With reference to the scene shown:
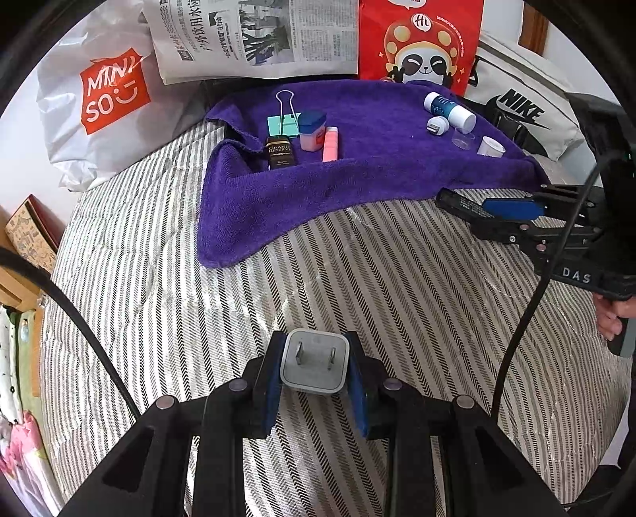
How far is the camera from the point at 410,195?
17.4 cm

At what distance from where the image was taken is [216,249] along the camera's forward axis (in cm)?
14.7

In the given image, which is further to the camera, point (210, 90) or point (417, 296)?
point (210, 90)

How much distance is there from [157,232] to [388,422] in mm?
204

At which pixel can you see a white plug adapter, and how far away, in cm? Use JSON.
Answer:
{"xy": [315, 364], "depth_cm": 9.9}

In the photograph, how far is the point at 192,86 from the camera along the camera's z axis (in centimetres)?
21.4

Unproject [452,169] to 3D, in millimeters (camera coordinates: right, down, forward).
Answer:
(113, -86, 161)

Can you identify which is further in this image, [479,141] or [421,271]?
[479,141]

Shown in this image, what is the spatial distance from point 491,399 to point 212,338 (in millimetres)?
171

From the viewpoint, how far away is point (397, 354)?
0.123m

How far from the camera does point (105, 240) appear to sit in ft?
0.559

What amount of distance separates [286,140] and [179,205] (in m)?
0.114

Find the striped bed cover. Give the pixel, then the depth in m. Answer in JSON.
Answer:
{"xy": [358, 278], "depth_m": 0.146}

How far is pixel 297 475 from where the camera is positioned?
0.301 ft

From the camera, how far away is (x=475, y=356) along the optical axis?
0.118 meters

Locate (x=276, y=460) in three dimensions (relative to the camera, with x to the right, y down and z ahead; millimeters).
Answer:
(-19, 93, 96)

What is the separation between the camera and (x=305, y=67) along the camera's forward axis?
22.6 cm

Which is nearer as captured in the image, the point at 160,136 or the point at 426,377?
the point at 426,377

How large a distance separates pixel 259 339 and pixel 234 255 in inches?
2.21

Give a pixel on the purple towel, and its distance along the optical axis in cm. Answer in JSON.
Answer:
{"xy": [358, 171], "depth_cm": 15.1}
